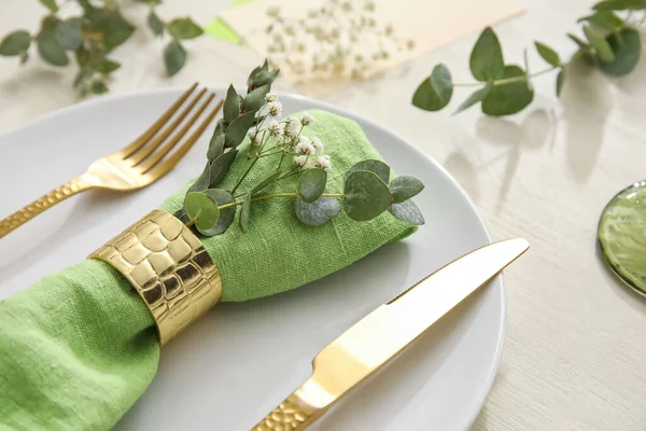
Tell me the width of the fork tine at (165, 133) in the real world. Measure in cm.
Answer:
around 0.4 cm
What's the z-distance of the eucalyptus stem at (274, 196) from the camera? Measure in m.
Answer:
around 0.473 m
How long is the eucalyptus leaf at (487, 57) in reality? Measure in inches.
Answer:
around 1.2 in
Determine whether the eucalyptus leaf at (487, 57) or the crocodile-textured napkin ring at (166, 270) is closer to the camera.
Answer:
the crocodile-textured napkin ring
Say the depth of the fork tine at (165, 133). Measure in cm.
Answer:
around 54.7 cm
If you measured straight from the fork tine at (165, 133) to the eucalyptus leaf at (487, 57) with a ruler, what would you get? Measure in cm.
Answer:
around 18.5 cm
